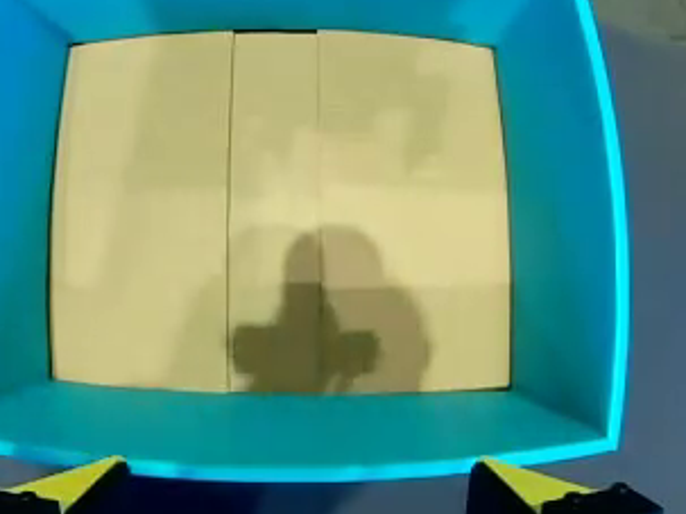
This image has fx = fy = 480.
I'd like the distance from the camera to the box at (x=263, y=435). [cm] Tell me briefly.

Looking through the camera, the box at (x=263, y=435) is about 24.1 centimeters away.

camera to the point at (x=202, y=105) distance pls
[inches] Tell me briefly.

The range from the camera to the point at (x=202, y=105) is 13.3 inches.

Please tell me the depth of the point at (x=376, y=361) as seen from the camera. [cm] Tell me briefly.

Measured from the camera, the point at (x=376, y=361) is 34.0 centimeters away.

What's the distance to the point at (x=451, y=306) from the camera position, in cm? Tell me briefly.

The distance between the lens and the point at (x=451, y=306) is 34.7 centimeters.

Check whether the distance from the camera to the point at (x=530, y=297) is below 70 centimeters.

Yes

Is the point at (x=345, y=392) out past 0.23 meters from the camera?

Yes

